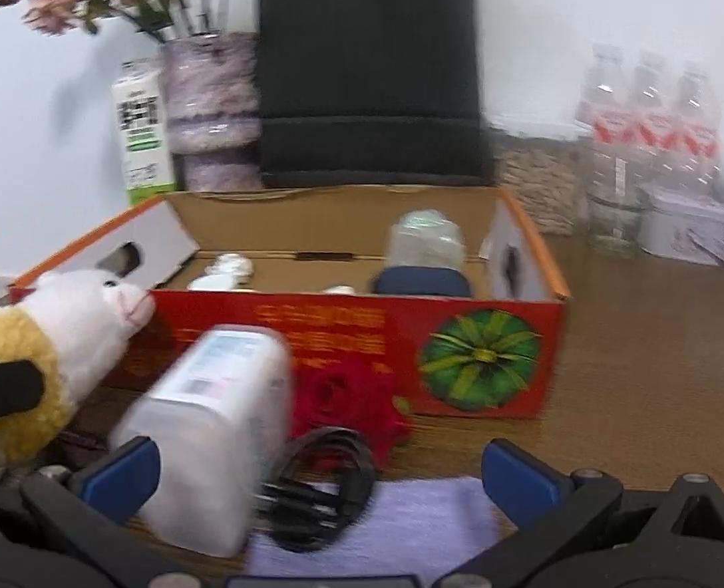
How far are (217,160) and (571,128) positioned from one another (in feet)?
1.365

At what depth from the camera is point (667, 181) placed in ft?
1.629

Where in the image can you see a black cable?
(321, 483)

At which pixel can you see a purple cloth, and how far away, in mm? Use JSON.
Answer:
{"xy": [388, 522], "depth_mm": 189}

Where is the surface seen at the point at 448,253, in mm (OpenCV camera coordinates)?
(67, -31, 379)

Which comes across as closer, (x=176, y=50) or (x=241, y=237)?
(x=241, y=237)

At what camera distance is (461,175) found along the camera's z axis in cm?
52.0

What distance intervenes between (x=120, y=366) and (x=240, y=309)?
0.099 metres

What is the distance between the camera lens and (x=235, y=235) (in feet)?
1.562

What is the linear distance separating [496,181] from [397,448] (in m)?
0.374

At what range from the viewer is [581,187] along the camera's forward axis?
19.74 inches

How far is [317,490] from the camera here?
0.188 metres

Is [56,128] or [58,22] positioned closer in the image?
[58,22]

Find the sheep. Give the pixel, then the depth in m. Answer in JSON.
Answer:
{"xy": [9, 349], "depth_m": 0.154}

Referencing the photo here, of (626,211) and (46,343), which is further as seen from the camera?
(626,211)

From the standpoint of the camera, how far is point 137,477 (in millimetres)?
106

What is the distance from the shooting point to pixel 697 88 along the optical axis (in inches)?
18.68

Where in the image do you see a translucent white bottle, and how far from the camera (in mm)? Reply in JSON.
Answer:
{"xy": [215, 430], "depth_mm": 159}

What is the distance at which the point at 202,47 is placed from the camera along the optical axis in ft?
1.677

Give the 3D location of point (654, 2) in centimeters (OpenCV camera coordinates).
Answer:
(37.7, -37.3, 46.7)

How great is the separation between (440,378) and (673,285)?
31.3 cm
